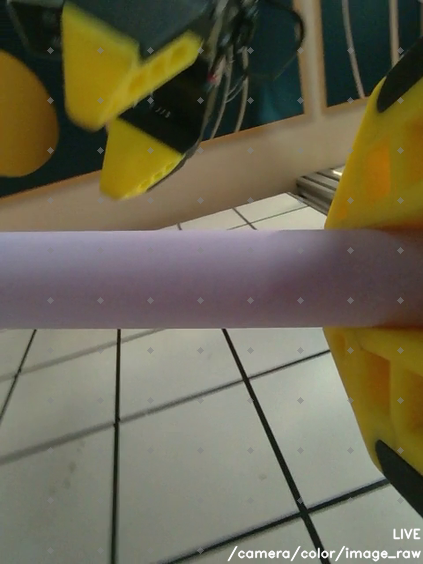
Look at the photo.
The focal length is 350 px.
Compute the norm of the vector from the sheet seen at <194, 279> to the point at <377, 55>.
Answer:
That's roughly 732 millimetres.
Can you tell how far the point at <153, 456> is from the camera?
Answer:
The camera is 223 millimetres from the point at <153, 456>.
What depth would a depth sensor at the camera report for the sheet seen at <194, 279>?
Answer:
The depth is 66 millimetres.
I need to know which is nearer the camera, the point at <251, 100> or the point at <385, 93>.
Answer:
The point at <385, 93>, by the look of it.
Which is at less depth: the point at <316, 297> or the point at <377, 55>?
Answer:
Looks like the point at <316, 297>.
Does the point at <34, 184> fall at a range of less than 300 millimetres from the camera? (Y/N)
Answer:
N
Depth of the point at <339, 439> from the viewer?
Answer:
Roughly 206 millimetres.
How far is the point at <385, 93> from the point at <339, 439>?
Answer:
They're about 197 millimetres apart.
